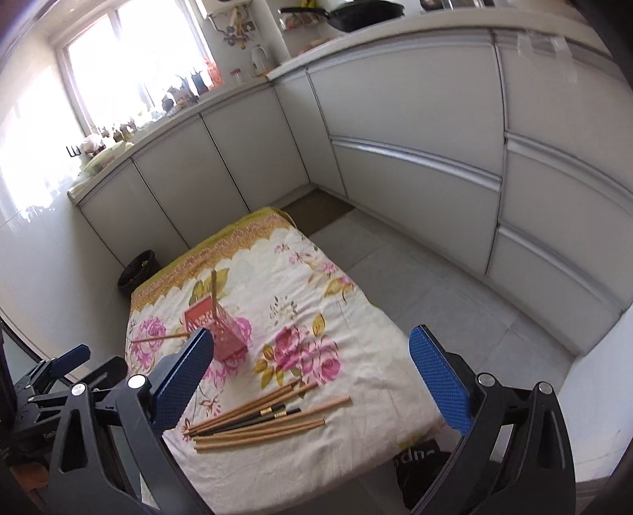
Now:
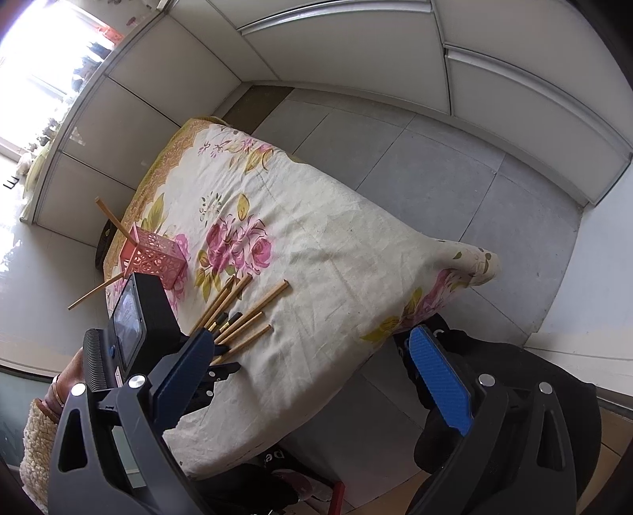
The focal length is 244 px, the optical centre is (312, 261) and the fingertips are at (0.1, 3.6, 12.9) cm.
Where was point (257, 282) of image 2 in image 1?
[321, 390]
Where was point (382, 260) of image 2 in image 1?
[424, 396]
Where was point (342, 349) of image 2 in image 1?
[381, 450]
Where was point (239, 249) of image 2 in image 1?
[309, 358]
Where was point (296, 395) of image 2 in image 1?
[334, 477]
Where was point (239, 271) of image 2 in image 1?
[305, 377]
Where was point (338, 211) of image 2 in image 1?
[400, 356]
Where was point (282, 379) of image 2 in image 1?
[326, 464]
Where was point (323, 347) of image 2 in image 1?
[368, 446]
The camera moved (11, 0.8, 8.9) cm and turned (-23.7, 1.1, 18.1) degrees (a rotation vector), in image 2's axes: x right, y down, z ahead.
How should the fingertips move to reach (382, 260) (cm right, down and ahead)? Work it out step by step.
Match in image 1: (424, 396)
Lens distortion: too large to triangulate
Estimated depth ≈ 22.3 cm
Right of the camera ≈ 6.6 cm
Down from the camera ≈ -0.2 cm
Offset = (right, down, depth) - fingertips = (6.6, -0.2, 22.3) - (0.1, 3.6, 12.9) = (6.5, -3.8, 9.4) cm
Is that point where the fingertips would close? no
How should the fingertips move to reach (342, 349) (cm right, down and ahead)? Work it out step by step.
Match in image 1: (381, 450)
Lens distortion: too large to triangulate
Estimated depth ≈ 22.2 cm
Right of the camera ≈ 2.8 cm
Down from the camera ≈ 8.4 cm
Offset = (right, down, depth) - fingertips = (2.8, 8.4, 22.2) - (0.1, 3.6, 12.9) = (2.7, 4.8, 9.3) cm
Is that point where the fingertips would close? no
